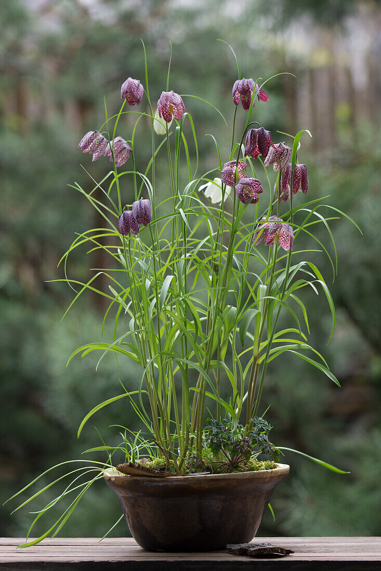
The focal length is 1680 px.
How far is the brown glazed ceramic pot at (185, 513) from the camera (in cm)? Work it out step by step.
Edge pixels: (104, 479), (289, 472)
True span ≈ 20.5 cm
Apparent span = √((289 − 104)² + (479 − 472)²) = 185 px
Depth = focal length × true span ÷ apparent span = 1680 × 20.5 ÷ 185 = 186.2 cm
